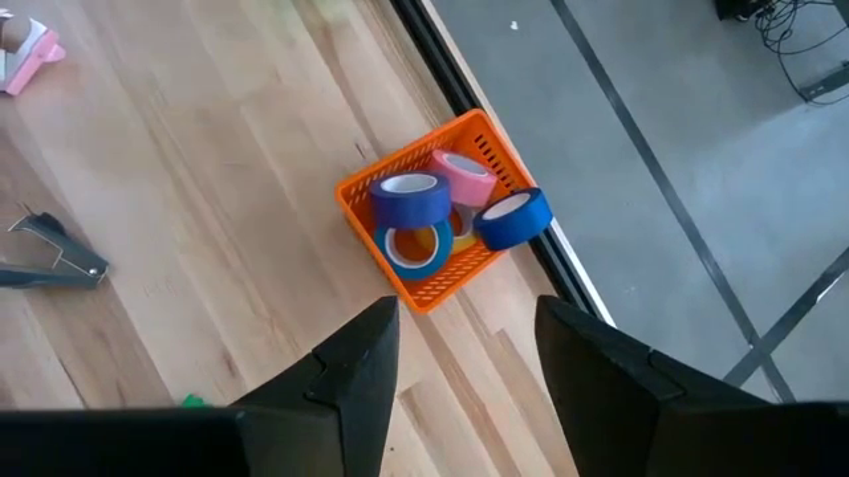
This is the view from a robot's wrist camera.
lateral move to align with the dark stapler remover seen at (82, 259): left: 24 cm
fingers to the dark stapler remover seen at (82, 259) forward along the tool axis: 16 cm
